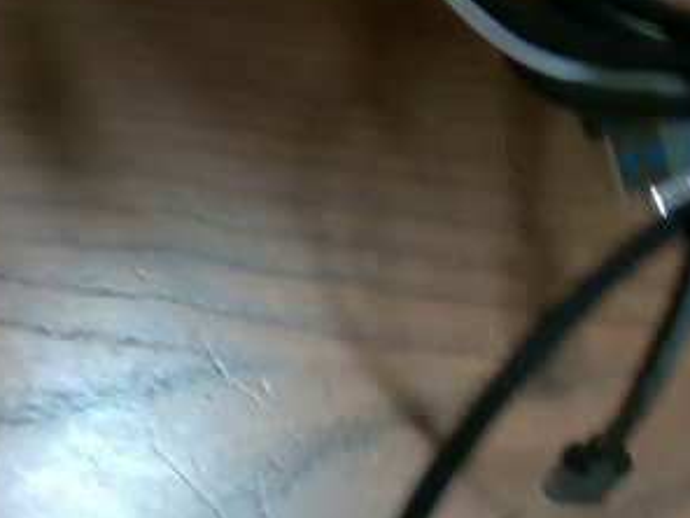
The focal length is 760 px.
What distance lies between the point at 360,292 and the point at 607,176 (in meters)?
0.059

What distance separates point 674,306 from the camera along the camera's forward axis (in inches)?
7.38

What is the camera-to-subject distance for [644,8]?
13.2 centimetres

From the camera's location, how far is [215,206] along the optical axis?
160 millimetres

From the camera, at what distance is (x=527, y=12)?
13.3cm

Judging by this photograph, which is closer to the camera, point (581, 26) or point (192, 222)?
point (581, 26)

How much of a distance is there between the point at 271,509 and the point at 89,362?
0.057 meters

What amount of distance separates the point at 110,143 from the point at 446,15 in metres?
0.073

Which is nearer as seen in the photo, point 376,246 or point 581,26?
point 581,26

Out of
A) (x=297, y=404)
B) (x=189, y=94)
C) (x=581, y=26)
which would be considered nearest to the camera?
(x=581, y=26)

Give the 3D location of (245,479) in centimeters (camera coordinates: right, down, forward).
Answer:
(-2.4, 5.2, 17.6)

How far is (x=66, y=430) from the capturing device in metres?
0.164

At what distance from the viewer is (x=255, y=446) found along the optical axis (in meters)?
0.174

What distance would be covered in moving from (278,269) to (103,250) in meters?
0.038

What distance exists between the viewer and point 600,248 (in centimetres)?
18.0

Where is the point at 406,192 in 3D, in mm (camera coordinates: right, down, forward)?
(12, -14, 168)

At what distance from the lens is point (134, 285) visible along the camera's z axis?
16.0 centimetres

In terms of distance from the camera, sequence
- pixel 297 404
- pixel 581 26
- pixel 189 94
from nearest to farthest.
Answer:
1. pixel 581 26
2. pixel 189 94
3. pixel 297 404

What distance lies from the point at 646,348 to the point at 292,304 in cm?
8.5

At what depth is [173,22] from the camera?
0.150 meters

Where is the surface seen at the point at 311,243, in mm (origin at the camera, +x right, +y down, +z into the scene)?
(-8, -3, 166)

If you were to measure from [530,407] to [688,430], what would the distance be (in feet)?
0.137
